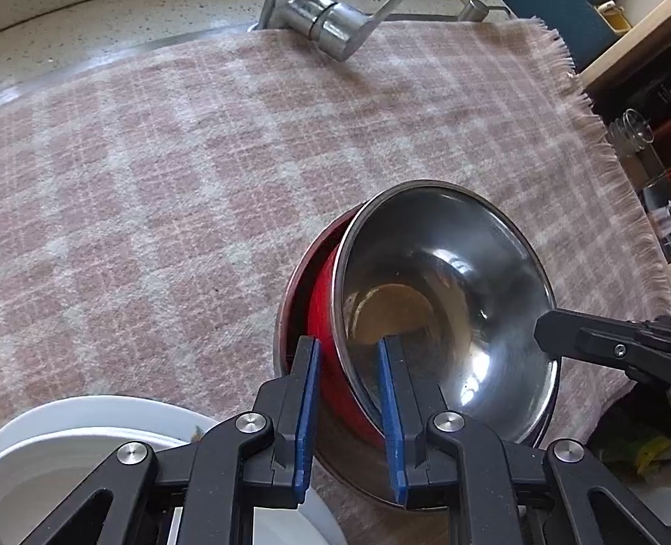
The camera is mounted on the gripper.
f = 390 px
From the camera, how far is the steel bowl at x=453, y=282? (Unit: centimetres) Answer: 17.6
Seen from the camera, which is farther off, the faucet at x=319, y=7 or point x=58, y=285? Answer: faucet at x=319, y=7
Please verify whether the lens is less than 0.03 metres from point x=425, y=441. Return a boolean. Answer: False
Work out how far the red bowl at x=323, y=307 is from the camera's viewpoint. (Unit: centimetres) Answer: 12.3
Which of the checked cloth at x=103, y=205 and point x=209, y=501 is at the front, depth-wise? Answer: point x=209, y=501
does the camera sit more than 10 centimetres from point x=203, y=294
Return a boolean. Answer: True
